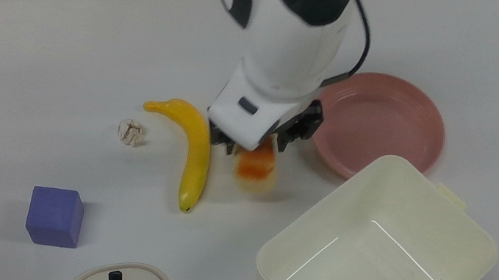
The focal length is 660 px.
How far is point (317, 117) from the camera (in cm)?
79.7
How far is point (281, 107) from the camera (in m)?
0.673
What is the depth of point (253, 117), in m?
0.676
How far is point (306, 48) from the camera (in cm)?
57.9
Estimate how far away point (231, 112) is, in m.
0.679
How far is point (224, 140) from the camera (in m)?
0.846
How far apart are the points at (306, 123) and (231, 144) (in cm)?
10.2
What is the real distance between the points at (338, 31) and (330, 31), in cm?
1.2
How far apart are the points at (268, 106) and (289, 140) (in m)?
0.182
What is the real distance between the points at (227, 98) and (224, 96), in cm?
0.4
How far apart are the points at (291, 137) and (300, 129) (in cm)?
1.6
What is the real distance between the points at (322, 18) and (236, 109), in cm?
15.0
